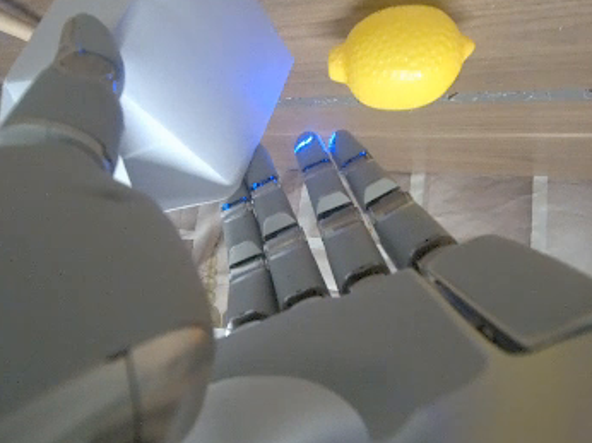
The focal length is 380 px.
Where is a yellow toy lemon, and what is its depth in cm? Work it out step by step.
Pixel: (399, 55)
Endpoints: (361, 20), (442, 96)
Size in the image = √((442 − 361)² + (96 − 20)²) = 111 px
Real size ≈ 6.6 cm
Depth = focal length × real size / size in the image = 380 × 6.6 / 111 = 22.6 cm
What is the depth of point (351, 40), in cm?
23.7
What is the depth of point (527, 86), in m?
0.316
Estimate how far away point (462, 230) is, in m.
0.567
